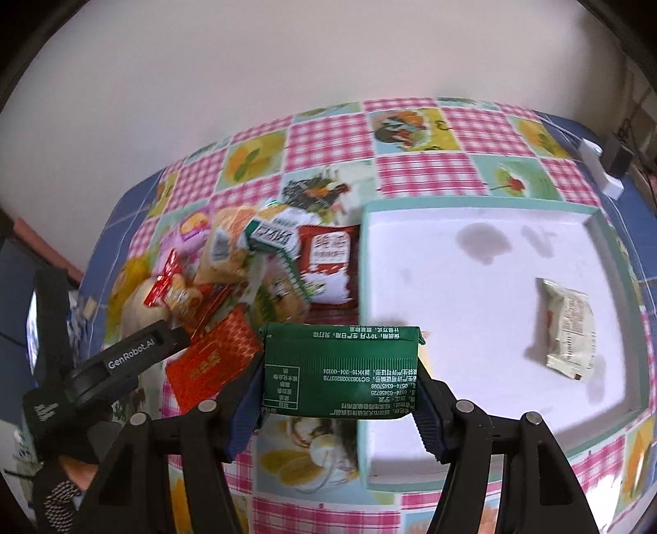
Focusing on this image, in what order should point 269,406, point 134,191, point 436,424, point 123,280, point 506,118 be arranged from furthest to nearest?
point 134,191 → point 506,118 → point 123,280 → point 269,406 → point 436,424

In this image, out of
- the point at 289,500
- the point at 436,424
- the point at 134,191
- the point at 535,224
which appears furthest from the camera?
the point at 134,191

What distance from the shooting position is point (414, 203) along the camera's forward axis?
0.214m

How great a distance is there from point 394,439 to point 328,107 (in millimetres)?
475

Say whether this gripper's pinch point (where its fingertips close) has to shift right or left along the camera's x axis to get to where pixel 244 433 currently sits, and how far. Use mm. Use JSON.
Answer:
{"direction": "left", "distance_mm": 32}

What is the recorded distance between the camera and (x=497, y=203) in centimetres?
19.6

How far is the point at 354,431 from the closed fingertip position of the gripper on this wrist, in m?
0.083

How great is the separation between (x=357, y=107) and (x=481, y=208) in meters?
0.284

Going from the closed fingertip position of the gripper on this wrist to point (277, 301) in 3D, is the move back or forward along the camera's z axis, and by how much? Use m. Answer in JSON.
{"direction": "forward", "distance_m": 0.056}

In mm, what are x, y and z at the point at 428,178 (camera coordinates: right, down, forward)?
(109, -126, 256)

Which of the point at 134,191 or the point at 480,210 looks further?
the point at 134,191

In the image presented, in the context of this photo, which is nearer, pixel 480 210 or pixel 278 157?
pixel 480 210

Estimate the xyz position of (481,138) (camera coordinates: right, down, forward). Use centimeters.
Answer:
(21.3, -21.6, 26.8)

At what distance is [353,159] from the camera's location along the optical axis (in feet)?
0.963

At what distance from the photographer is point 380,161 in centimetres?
28.2

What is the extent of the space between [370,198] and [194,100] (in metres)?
0.411

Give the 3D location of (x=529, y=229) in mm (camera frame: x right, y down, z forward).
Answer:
(203, -61, 197)

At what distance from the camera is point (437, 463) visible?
0.466ft

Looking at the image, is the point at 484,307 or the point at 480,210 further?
the point at 480,210

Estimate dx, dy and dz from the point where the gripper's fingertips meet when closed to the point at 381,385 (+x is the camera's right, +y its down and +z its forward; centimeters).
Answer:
(1.8, 0.1, -3.7)

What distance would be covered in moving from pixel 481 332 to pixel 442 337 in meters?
0.034

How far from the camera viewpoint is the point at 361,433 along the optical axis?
15.0 cm

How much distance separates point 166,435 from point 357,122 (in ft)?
1.357

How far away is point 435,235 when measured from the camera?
0.722ft

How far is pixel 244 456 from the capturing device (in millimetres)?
176

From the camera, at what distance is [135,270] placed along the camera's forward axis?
267 millimetres

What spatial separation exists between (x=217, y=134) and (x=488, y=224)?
0.501 metres
